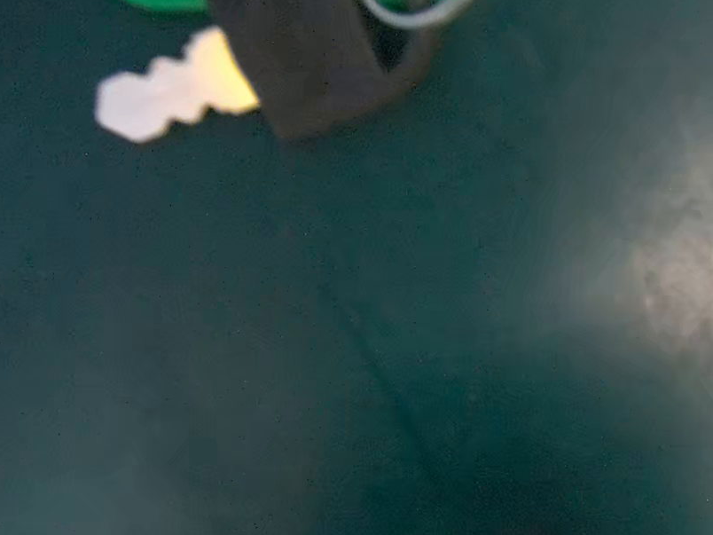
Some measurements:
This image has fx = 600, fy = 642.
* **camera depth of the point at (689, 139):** 0.064 meters
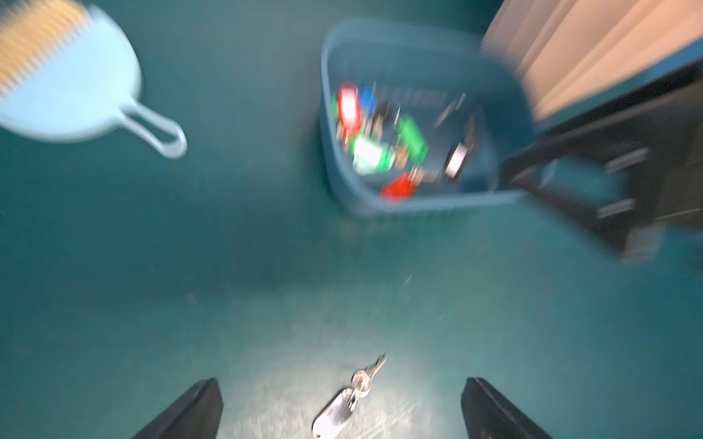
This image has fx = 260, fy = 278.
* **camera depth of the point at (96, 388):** 0.173 meters
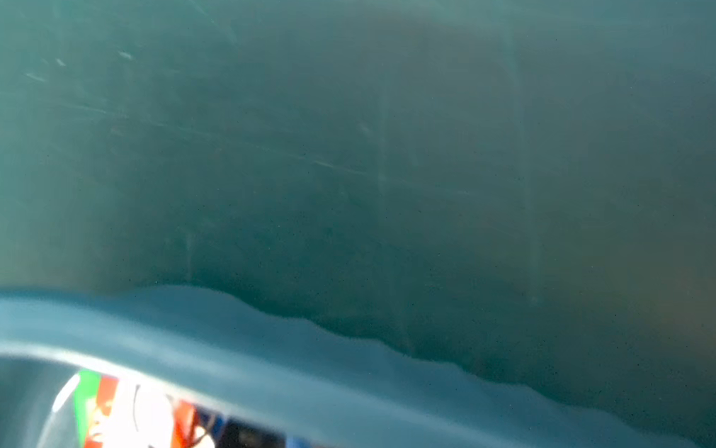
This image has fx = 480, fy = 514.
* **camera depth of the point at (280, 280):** 0.116 meters
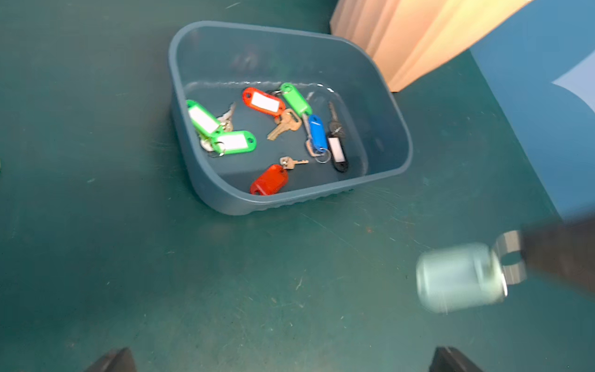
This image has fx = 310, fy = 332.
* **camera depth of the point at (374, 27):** 0.382 meters
